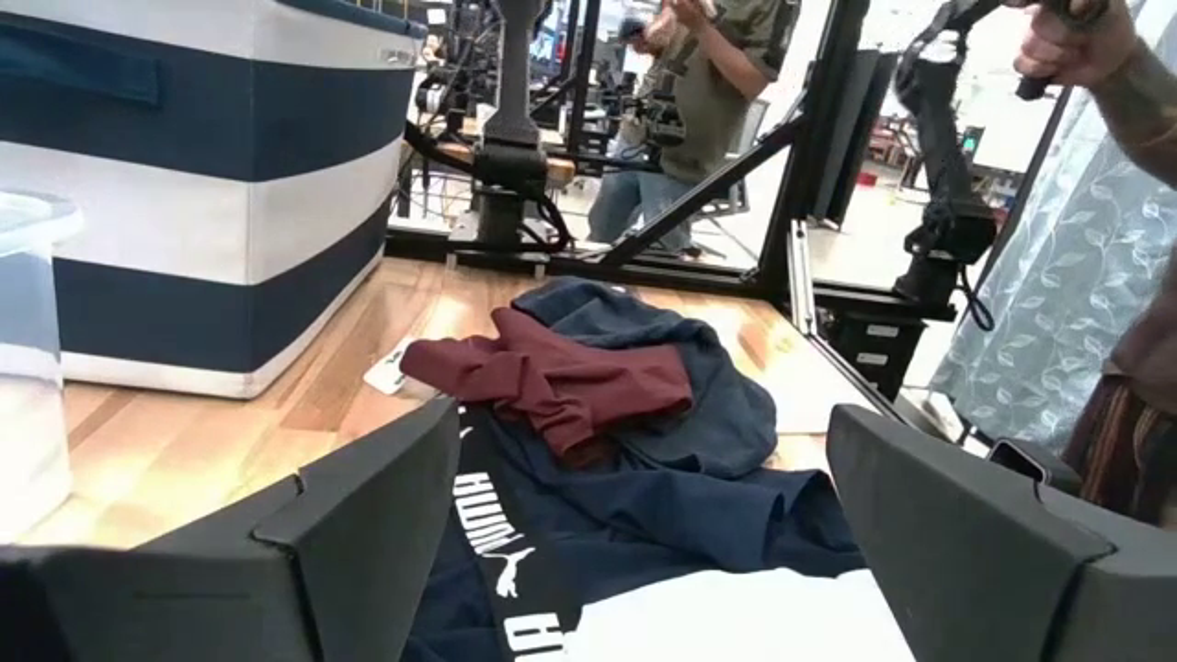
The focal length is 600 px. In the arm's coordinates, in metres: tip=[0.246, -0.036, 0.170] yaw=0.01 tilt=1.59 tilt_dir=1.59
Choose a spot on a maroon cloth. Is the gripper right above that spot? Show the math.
Maroon cloth: at (578, 387)
Going straight down, the gripper lands: below the picture
Offset right in the picture ≈ -0.003 m
Offset up in the picture ≈ 0.308 m
Picture right, in the arm's axes = (cos(yaw), sin(yaw)) = (cos(0.01), sin(0.01)) = (1.000, 0.010)
Picture up, in the arm's axes = (-sin(yaw), cos(yaw)) = (-0.010, 1.000)
Move = offset right * picture right + offset up * picture up = -0.003 * (1.000, 0.010) + 0.308 * (-0.010, 1.000) = (-0.006, 0.308) m
Target = tip + move = (0.246, -0.036) + (-0.006, 0.308) = (0.240, 0.272) m
Length of the move = sqrt((-0.006)^2 + 0.308^2) = 0.308 m
Lined up (within 0.02 m)? 0.308 >= 0.02, so no
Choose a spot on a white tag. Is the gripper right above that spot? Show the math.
White tag: at (387, 377)
Going straight down, the gripper lands: below the picture
Offset right in the picture ≈ -0.161 m
Offset up in the picture ≈ 0.364 m
Picture right, in the arm's axes = (cos(yaw), sin(yaw)) = (cos(0.01), sin(0.01)) = (1.000, 0.010)
Picture up, in the arm's axes = (-sin(yaw), cos(yaw)) = (-0.010, 1.000)
Move = offset right * picture right + offset up * picture up = -0.161 * (1.000, 0.010) + 0.364 * (-0.010, 1.000) = (-0.165, 0.362) m
Target = tip + move = (0.246, -0.036) + (-0.165, 0.362) = (0.081, 0.326) m
Length of the move = sqrt((-0.165)^2 + 0.362^2) = 0.398 m
Lined up (within 0.02 m)? 0.398 >= 0.02, so no
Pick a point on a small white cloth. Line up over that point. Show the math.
Small white cloth: at (778, 615)
Going straight down, the gripper lands: below the picture
Offset right in the picture ≈ 0.101 m
Offset up in the picture ≈ 0.124 m
Picture right, in the arm's axes = (cos(yaw), sin(yaw)) = (cos(0.01), sin(0.01)) = (1.000, 0.010)
Picture up, in the arm's axes = (-sin(yaw), cos(yaw)) = (-0.010, 1.000)
Move = offset right * picture right + offset up * picture up = 0.101 * (1.000, 0.010) + 0.124 * (-0.010, 1.000) = (0.100, 0.125) m
Target = tip + move = (0.246, -0.036) + (0.100, 0.125) = (0.346, 0.089) m
Length of the move = sqrt(0.100^2 + 0.125^2) = 0.160 m
Lined up already (within 0.02 m)? 0.160 >= 0.02, so no
